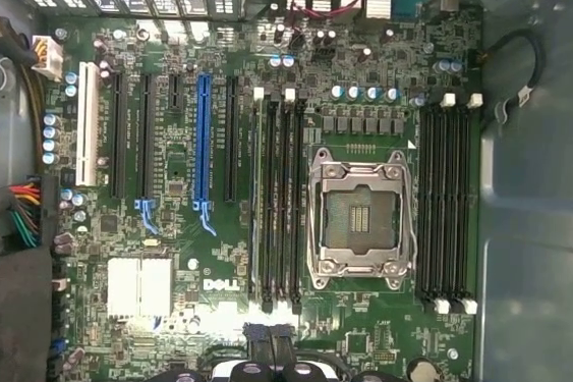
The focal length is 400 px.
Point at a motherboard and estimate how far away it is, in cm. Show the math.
Location: (266, 170)
Edge pixels: (62, 192), (477, 201)
Apparent span = √((477 − 62)² + (201 − 192)²) = 415 px
Physical span ≈ 30.8 cm
Distance = focal length × physical span ÷ apparent span = 400 × 30.8 ÷ 415 = 29.7 cm
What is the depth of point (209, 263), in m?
0.297
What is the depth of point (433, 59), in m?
0.304
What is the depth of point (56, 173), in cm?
29.4
